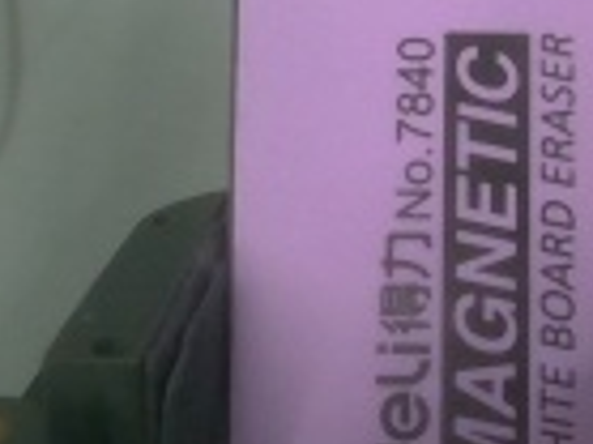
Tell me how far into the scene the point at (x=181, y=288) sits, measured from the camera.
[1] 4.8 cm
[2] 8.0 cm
[2] 8.0 cm
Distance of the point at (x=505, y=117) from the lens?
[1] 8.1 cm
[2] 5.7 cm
[1] 8.1 cm
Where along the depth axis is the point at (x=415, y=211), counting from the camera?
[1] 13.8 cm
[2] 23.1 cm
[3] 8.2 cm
[3] 8.2 cm
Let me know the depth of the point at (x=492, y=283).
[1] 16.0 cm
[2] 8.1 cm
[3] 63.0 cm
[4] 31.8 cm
[2] 8.1 cm
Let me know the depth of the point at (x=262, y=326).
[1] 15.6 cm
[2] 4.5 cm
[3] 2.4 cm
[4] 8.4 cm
[4] 8.4 cm
